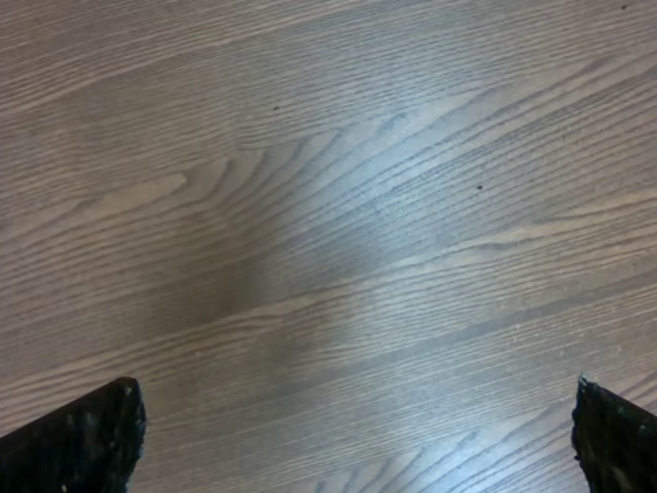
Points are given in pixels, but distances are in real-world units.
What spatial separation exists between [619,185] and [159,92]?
0.396 m

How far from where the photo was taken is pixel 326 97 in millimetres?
367

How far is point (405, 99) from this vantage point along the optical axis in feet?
1.200

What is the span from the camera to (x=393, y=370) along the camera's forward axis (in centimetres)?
38.0

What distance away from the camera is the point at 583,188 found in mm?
369

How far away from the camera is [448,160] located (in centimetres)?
36.8

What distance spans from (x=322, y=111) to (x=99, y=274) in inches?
8.86

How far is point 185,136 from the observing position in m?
0.370

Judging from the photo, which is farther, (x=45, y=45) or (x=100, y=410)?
(x=45, y=45)

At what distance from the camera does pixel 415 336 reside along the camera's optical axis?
1.239 feet

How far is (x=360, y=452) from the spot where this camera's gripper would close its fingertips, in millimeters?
325

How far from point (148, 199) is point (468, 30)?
0.298 metres

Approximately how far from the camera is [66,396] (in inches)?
15.09

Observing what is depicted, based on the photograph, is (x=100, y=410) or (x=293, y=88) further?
(x=293, y=88)

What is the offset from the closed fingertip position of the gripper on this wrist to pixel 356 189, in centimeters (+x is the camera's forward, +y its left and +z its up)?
(27.6, -1.7, 8.1)

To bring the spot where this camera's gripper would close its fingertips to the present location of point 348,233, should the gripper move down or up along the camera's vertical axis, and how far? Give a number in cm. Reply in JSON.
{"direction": "up", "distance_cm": 4.5}

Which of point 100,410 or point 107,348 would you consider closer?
point 100,410

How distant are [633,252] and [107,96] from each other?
1.520 feet

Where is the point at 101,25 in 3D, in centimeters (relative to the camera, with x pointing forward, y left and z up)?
(36.6, 17.8, 17.5)

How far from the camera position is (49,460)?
0.234 ft

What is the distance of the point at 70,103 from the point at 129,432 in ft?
1.164

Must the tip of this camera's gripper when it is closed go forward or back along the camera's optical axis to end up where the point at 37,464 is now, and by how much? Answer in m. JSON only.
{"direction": "back", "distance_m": 0.026}

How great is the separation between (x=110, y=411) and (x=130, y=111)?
0.336 metres

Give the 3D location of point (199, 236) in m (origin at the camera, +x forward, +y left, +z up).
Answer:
(0.374, 0.105, 0.008)

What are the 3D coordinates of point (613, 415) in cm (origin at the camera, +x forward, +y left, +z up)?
(7.7, -5.3, -3.1)
